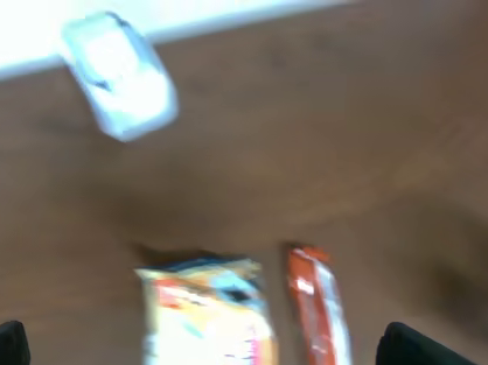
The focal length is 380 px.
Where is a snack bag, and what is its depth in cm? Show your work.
Pixel: (312, 286)
Edge pixels: (302, 336), (347, 328)
Span in pixels = sqrt((347 - 302)^2 + (336 - 328)^2) = 46 px
Physical span ≈ 4.8 cm
Distance from the camera = focal length * physical span / span in pixels = 380 * 4.8 / 46 = 39.7 cm
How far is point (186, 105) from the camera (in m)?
0.504
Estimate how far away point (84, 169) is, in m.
0.456
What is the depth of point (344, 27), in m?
0.585
